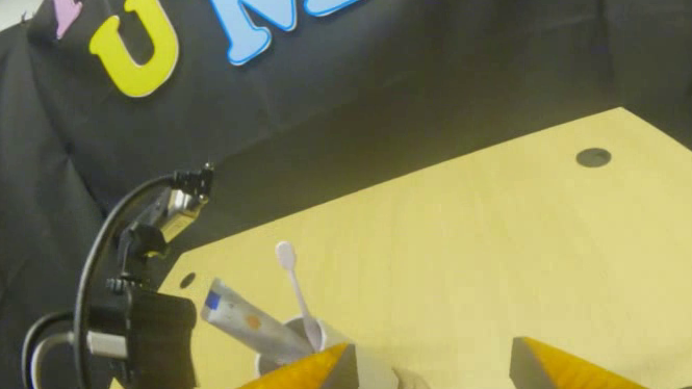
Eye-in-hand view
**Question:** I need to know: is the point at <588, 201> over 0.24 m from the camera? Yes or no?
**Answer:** yes

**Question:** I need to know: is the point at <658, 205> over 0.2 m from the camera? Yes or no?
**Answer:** yes

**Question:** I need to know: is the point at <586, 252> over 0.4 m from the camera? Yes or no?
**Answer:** no

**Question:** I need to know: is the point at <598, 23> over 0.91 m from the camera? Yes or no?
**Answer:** no

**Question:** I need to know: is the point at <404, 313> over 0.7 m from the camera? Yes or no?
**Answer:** no

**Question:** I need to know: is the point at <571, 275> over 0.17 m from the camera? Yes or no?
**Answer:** yes

